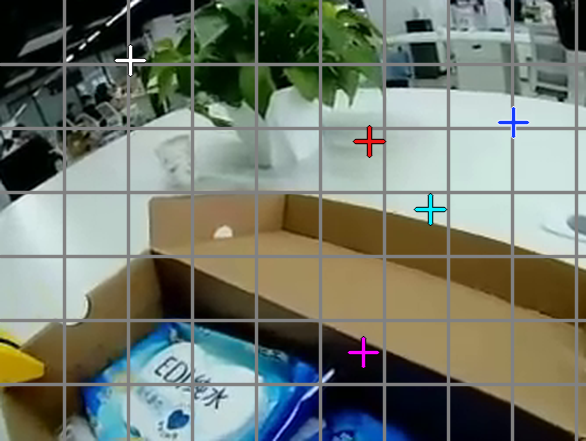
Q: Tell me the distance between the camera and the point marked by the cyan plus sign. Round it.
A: Approximately 40 centimeters
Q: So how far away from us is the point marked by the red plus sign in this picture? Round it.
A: Approximately 63 centimeters
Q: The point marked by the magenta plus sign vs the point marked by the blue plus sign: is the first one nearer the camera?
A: Yes
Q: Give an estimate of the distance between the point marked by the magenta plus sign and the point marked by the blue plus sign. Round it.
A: Approximately 66 centimeters
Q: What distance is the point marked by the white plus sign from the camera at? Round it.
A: Approximately 535 centimeters
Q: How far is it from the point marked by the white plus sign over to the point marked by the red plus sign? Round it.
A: Approximately 603 centimeters
